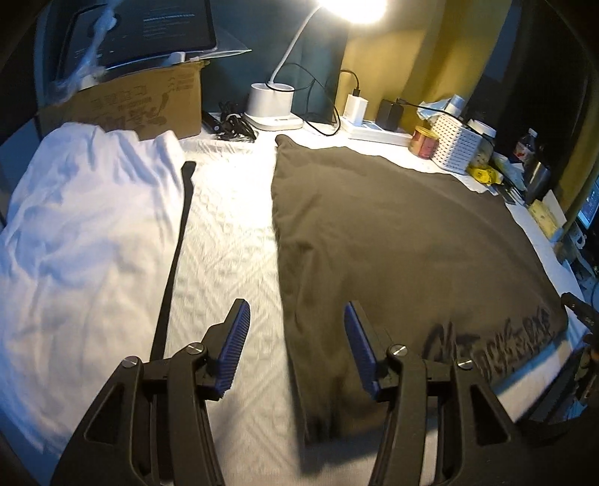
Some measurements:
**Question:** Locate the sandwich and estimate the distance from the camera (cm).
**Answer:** Not in frame

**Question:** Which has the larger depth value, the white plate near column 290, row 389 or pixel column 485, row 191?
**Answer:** Not in view

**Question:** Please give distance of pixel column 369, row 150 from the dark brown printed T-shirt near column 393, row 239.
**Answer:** 24.0 centimetres

